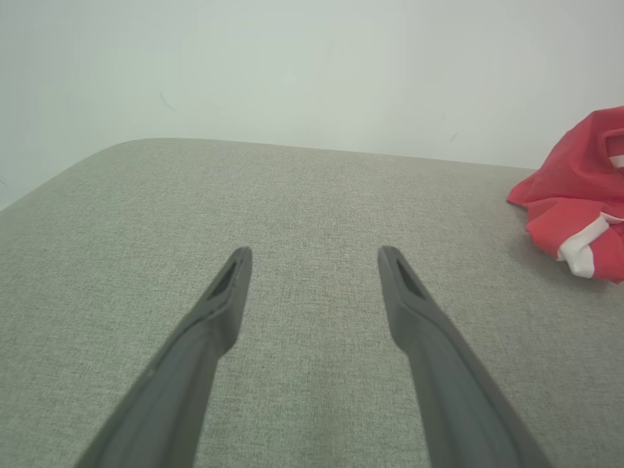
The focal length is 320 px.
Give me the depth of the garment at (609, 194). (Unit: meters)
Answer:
0.275m, roughly.
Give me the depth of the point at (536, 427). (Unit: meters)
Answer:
0.171m, roughly.
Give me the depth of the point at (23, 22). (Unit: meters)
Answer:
0.558m, roughly.
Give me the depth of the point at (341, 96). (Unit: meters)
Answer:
0.614m, roughly.
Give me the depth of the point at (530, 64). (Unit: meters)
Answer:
0.575m, roughly.
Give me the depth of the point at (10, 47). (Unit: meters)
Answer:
0.579m, roughly.
